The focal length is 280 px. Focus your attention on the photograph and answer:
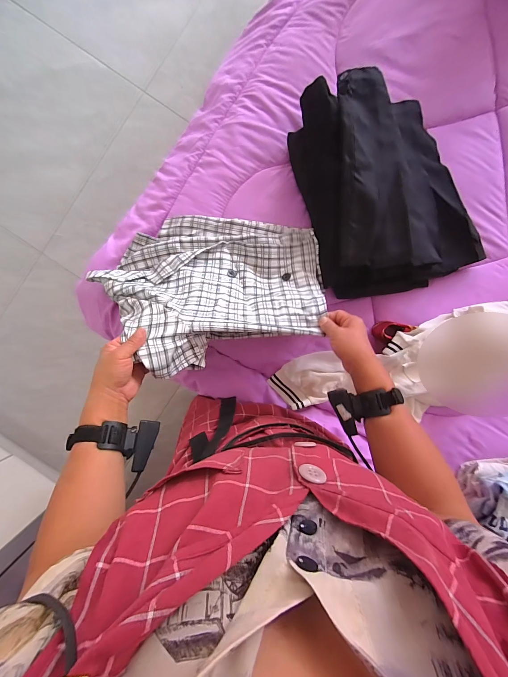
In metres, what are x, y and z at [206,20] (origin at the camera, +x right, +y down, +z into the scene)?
(-0.197, -1.306, 1.153)

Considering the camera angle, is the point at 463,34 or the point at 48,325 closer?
the point at 463,34

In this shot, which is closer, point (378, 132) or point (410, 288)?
point (378, 132)

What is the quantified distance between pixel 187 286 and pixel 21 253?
3.116ft

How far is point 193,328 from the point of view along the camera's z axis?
44.4 centimetres

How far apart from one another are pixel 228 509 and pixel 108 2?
71.61 inches

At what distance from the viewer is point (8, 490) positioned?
1005 mm

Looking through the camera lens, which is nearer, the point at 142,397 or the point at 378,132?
the point at 378,132

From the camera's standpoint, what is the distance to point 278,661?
135 millimetres

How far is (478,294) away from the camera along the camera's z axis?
0.625 meters

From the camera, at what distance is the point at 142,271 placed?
0.602 metres

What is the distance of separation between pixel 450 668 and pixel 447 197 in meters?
0.696

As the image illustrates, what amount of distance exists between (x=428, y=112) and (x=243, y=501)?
0.818 m

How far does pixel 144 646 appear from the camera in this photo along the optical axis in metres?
0.141

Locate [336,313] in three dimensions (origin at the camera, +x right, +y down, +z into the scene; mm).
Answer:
(140, -43, 478)

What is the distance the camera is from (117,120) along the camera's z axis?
112.6 centimetres

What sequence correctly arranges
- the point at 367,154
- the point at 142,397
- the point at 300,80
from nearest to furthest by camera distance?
the point at 367,154
the point at 300,80
the point at 142,397

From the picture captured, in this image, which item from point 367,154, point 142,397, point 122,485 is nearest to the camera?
point 122,485

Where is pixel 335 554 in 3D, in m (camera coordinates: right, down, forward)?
(0.051, 0.135, 0.176)

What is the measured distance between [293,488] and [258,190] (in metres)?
0.583

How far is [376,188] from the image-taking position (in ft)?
1.688

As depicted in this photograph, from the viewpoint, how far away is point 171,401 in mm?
1192

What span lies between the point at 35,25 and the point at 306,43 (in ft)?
4.098
